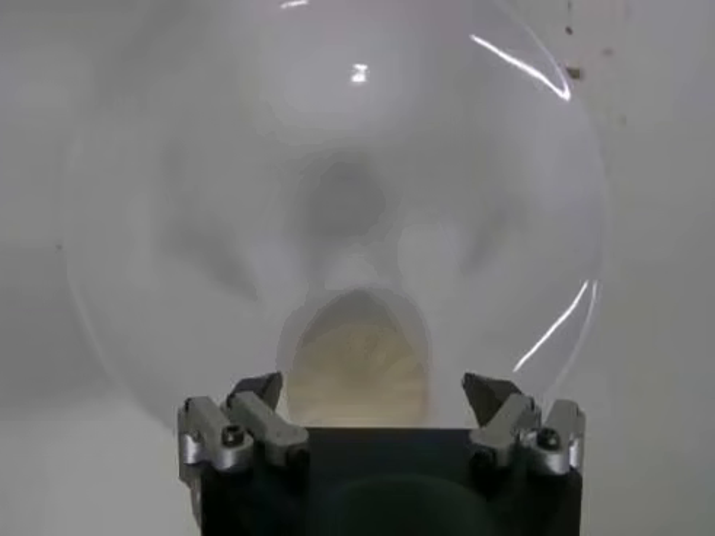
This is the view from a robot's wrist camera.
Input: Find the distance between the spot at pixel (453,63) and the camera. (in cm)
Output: Its depth is about 30.3 centimeters.
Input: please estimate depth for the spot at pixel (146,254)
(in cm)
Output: That's 27.4 centimeters.
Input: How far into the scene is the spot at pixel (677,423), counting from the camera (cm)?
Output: That's 32.3 centimeters.
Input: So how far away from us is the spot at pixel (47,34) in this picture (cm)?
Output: 27.5 centimeters.
